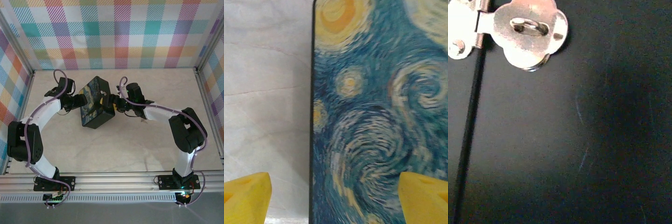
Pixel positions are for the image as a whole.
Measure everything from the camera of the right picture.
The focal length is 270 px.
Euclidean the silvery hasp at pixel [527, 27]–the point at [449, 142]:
2 inches
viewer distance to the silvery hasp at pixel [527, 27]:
3 inches
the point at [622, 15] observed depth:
3 inches
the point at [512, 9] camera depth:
3 inches
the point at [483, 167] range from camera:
3 inches
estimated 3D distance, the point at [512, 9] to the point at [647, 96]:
2 inches
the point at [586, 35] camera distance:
3 inches
